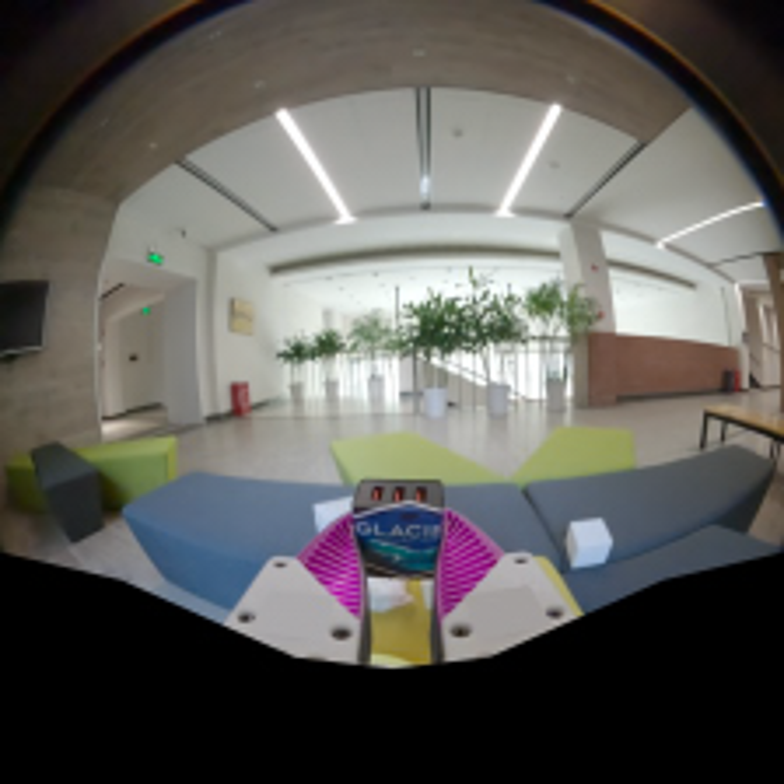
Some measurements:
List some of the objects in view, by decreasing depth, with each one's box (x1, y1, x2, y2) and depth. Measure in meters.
- potted plant: [276, 336, 312, 402]; 6.129 m
- potted plant: [350, 312, 392, 399]; 6.079 m
- potted plant: [312, 329, 346, 402]; 6.044 m
- framed picture: [231, 298, 256, 336]; 5.253 m
- red fire extinguisher box: [231, 382, 252, 416]; 4.876 m
- potted plant: [402, 290, 466, 416]; 3.831 m
- potted plant: [525, 280, 602, 410]; 3.806 m
- potted plant: [462, 270, 528, 416]; 3.791 m
- green bench: [329, 427, 637, 490]; 1.158 m
- white cube: [312, 497, 354, 532]; 0.599 m
- white cube: [567, 518, 612, 567]; 0.444 m

